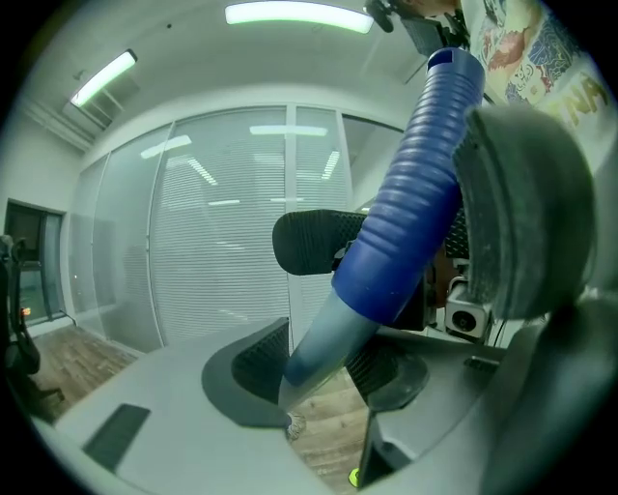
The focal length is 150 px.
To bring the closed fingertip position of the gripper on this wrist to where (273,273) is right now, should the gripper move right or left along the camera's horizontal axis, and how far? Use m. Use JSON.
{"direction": "left", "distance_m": 0.281}

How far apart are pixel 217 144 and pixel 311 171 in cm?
87.5

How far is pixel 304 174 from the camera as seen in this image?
108.3 centimetres

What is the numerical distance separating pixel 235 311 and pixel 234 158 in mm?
1225

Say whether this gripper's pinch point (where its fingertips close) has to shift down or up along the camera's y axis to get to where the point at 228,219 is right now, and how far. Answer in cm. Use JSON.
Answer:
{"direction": "up", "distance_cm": 26.1}

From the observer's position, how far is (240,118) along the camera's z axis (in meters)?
1.02

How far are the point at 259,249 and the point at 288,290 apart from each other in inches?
14.25

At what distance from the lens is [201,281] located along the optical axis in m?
0.94

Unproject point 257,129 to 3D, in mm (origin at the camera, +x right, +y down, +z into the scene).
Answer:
(-481, -1053, 1037)

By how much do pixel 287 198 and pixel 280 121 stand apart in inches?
31.12

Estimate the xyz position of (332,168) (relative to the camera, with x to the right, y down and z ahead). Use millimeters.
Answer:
(175, -660, 1123)

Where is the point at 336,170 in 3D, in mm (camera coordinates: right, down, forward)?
(208, -646, 1127)

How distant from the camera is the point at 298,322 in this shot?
1.03 meters

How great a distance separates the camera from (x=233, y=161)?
1.00 meters

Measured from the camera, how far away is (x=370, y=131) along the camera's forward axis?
1357 millimetres

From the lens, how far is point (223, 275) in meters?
0.97

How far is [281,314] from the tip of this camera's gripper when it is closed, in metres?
1.03

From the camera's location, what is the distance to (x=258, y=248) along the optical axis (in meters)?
1.01

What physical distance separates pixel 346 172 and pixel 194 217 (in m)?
1.29

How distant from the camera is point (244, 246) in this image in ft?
3.29

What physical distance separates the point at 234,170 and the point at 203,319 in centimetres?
121.4

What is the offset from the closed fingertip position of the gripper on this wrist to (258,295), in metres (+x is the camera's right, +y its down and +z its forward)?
(-0.397, 0.295, 0.889)
